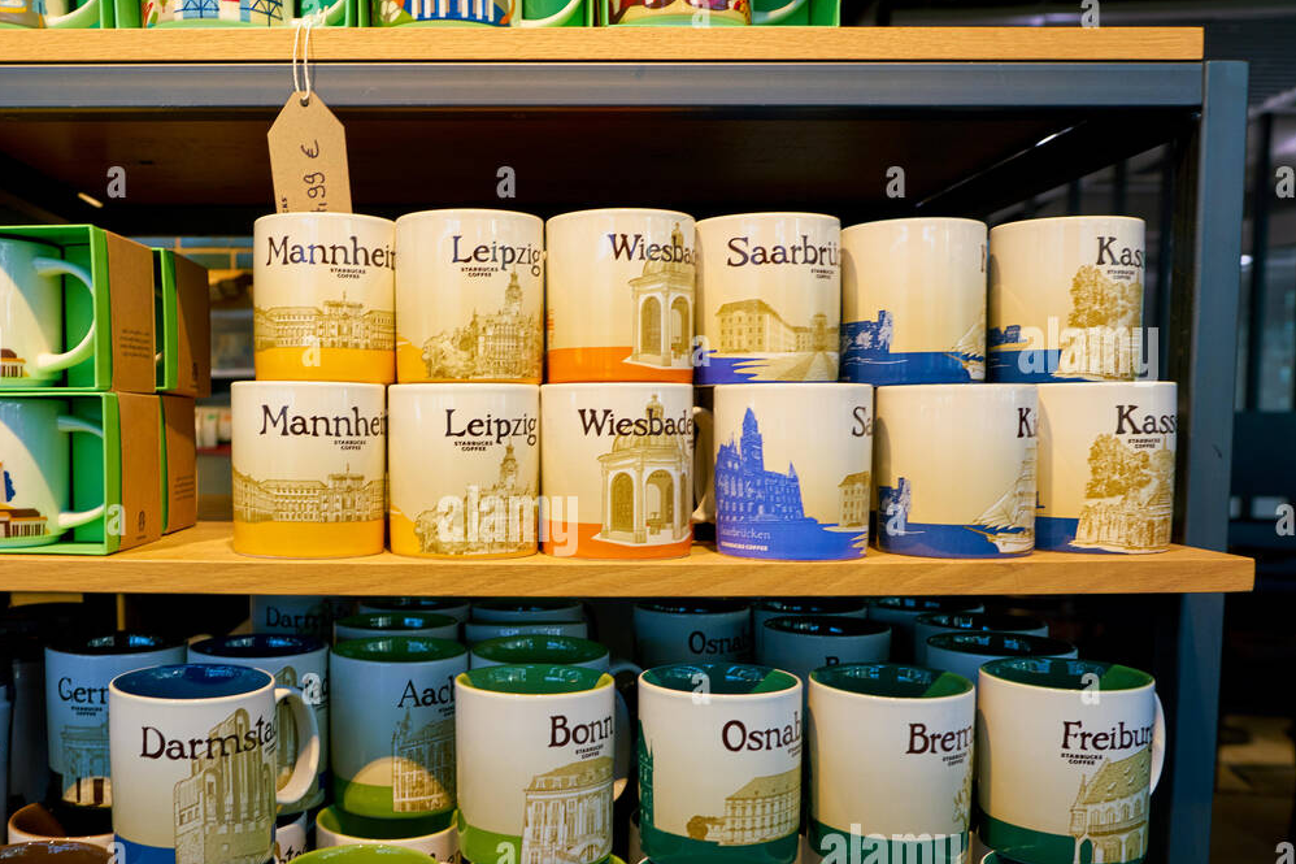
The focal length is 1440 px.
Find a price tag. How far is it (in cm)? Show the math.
Location: (309, 157)
Edge pixels: (299, 91), (316, 209)
Size in pixels = √((316 - 299)² + (209 - 91)²) = 119 px
True size ≈ 6.3 cm
Depth = focal length × true size / size in pixels = 1440 × 6.3 / 119 = 76.2 cm
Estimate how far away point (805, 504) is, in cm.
74.5
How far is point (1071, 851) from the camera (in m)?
0.740
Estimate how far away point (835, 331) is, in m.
0.772
